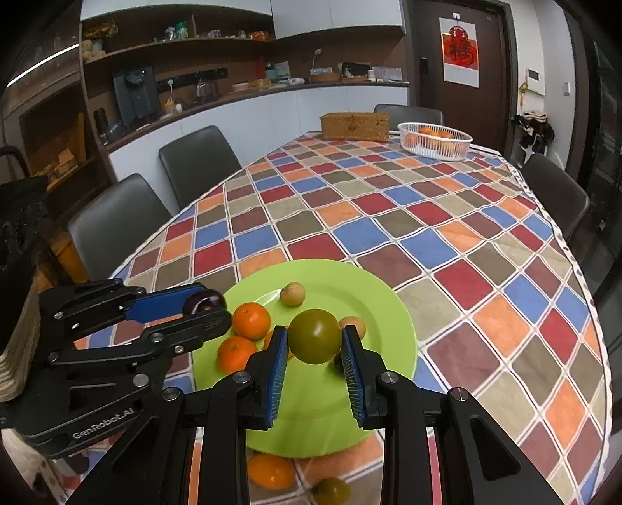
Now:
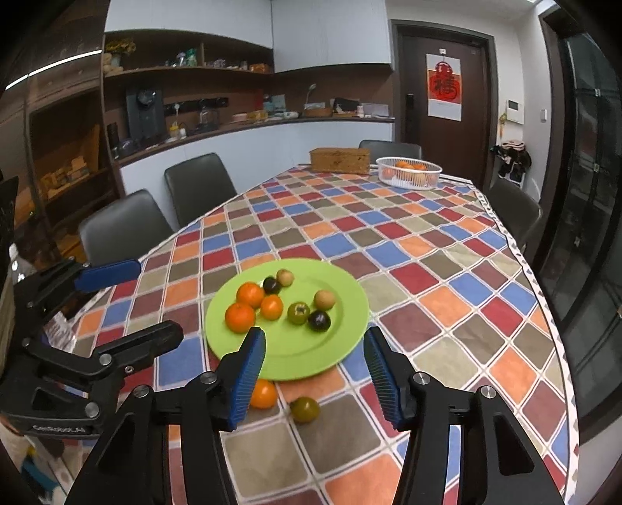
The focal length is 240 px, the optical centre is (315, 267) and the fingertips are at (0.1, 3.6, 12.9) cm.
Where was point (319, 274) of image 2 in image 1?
[343, 283]
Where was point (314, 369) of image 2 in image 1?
[343, 442]
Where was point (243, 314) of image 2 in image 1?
[241, 358]
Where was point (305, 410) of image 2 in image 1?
[331, 496]
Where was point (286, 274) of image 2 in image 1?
[297, 289]
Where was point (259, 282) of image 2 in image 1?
[261, 302]
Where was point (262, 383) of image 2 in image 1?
[274, 462]
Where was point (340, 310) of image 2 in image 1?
[376, 340]
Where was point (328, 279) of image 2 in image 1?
[355, 290]
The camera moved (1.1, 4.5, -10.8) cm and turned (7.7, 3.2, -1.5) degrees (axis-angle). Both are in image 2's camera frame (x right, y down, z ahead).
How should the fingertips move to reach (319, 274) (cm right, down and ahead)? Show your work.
Same point in image 1: (343, 283)
Lens distortion: small
Corrected for the turn = (343, 283) rotated by (-7.7, -3.2, 1.5) degrees = (329, 316)
Shift in y = 316 − 274 = 42 px
Pixels from centre = 316 − 267 = 49 px
Depth = (focal length × move down − pixels from centre × move ahead) ÷ shift = (240 × 4.5 − 49 × (-10.8)) ÷ 42 = (1080 − (-529.2)) ÷ 42 = 1609.2 ÷ 42 = 38.3 cm
Right of the camera ≈ 0.8 cm
Down from the camera ≈ 1.1 cm
Offset = (right, down, depth) − fingertips = (0.8, 1.1, 38.3) − (0.1, 3.6, 12.9) = (0.7, -2.5, 25.4) cm
Would the fingertips close on that exact spot? no
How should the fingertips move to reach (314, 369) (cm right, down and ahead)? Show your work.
Same point in image 1: (343, 442)
Lens distortion: too large to triangulate
Depth ≈ 23.6 cm
Right of the camera ≈ 0.0 cm
Down from the camera ≈ 10.7 cm
Offset = (right, down, depth) − fingertips = (0.0, 10.7, 23.6) − (0.1, 3.6, 12.9) = (-0.1, 7.1, 10.7) cm
Would the fingertips close on that exact spot? no
